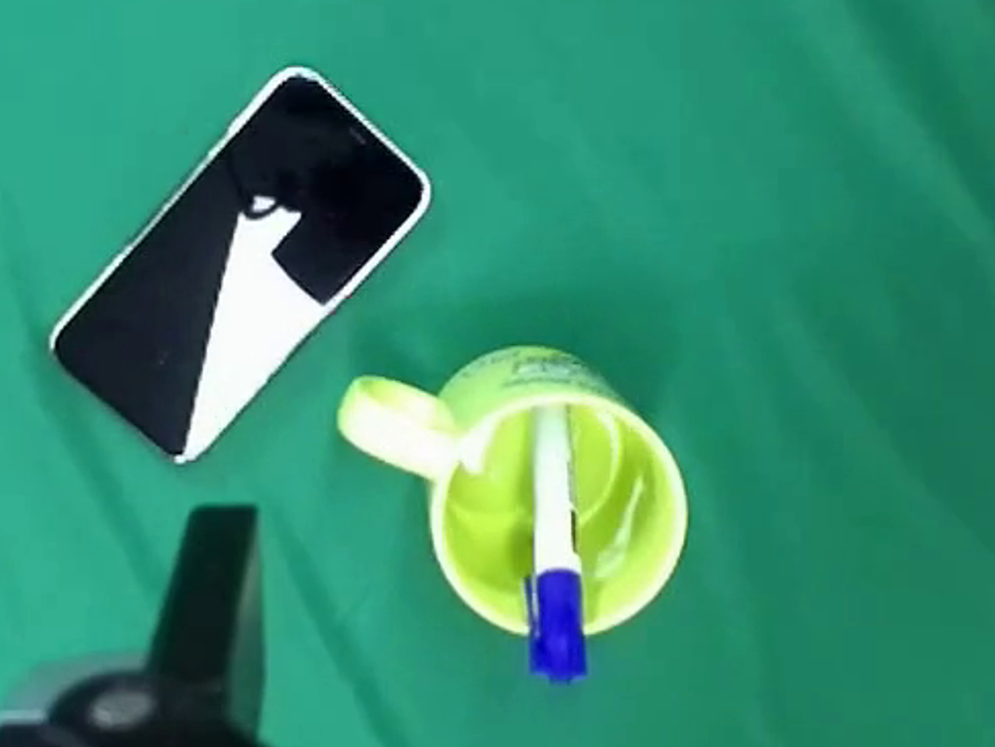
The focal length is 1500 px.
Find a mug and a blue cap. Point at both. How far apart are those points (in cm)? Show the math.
Mug: at (453, 434), depth ≈ 51.4 cm
Blue cap: at (553, 592), depth ≈ 50.4 cm
Gap across the image ≈ 6.2 cm
Depth gap = 51.4 - 50.4 = 1.0 cm
Straight-line distance = √(gap across the image² + depth gap²) = √(6.2² + 1.0²) = 6.3 cm
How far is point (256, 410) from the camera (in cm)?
58.9
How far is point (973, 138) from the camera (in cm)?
57.7
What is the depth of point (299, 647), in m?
0.610
